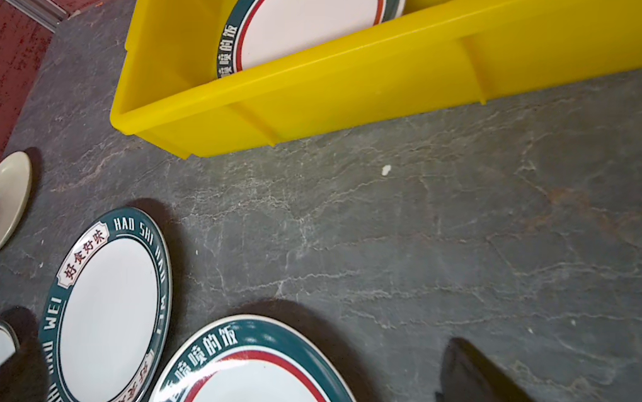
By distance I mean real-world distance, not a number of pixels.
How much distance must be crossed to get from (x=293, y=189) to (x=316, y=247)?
0.048 metres

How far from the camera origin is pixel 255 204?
1.139 feet

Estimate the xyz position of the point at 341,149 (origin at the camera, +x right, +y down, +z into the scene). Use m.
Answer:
(0.013, -0.037, 0.325)

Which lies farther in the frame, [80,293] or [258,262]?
[80,293]

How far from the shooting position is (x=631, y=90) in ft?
0.833

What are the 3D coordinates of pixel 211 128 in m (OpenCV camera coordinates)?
(-0.086, -0.053, 0.317)

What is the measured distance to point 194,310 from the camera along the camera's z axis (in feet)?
1.130

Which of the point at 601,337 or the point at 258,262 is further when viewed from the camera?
the point at 258,262

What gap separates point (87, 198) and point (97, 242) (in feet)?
0.268

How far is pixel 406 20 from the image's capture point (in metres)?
0.211

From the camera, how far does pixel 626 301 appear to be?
9.20 inches

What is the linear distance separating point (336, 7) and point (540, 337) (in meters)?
0.251

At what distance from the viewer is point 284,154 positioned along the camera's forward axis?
13.68 inches

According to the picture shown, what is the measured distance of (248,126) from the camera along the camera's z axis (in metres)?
0.313

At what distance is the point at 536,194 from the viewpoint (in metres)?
0.261

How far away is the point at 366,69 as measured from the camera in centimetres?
25.3

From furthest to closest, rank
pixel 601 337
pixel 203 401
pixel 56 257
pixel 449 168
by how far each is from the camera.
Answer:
1. pixel 56 257
2. pixel 203 401
3. pixel 449 168
4. pixel 601 337

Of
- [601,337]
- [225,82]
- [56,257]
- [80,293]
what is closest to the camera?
[601,337]

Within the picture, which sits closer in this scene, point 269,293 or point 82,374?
point 269,293

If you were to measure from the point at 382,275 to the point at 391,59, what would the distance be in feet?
0.405

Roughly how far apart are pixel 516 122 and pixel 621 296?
95 mm

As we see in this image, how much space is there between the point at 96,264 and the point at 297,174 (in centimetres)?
23.4

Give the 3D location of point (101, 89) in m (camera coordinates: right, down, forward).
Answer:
(-0.304, -0.141, 0.528)
